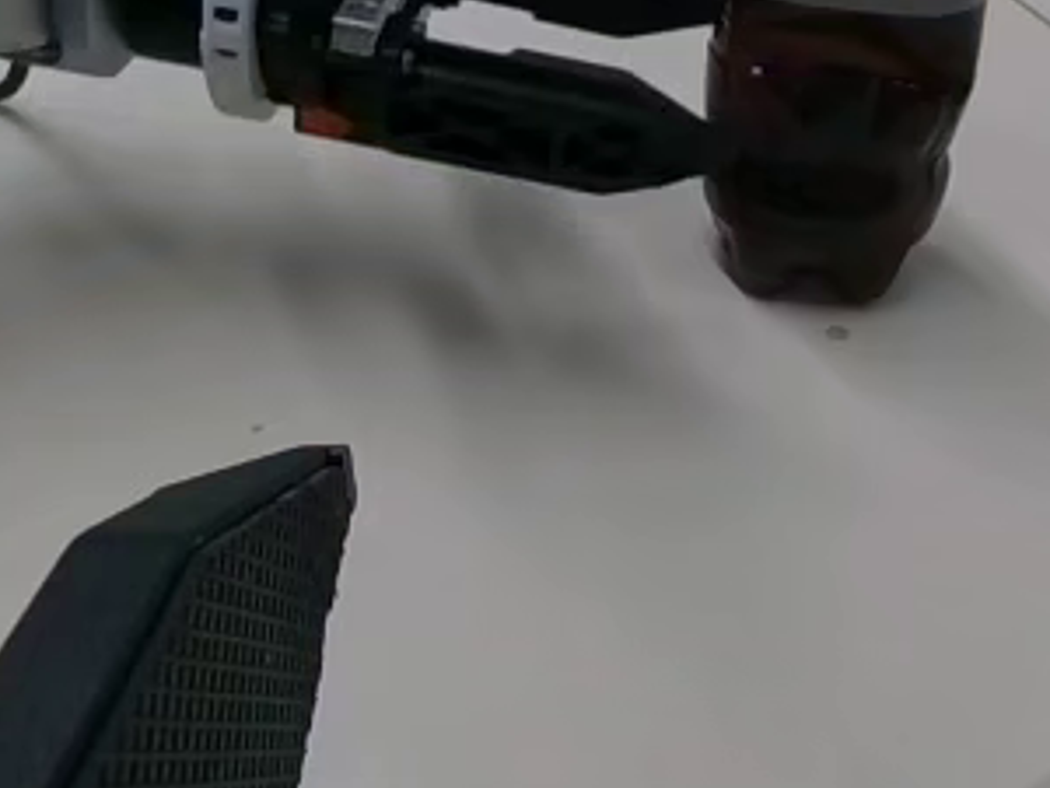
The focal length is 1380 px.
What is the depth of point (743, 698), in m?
0.27
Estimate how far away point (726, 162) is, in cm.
35.3
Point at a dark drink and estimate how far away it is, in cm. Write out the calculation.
Position in the image: (841, 68)
Edge pixels: (709, 102), (951, 142)
Size in the image = sqrt((951 - 709)^2 + (142 - 102)^2) = 245 px
Actual size ≈ 6.3 cm
Depth = focal length * actual size / size in the image = 1380 * 6.3 / 245 = 35.5 cm
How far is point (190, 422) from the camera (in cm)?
31.8
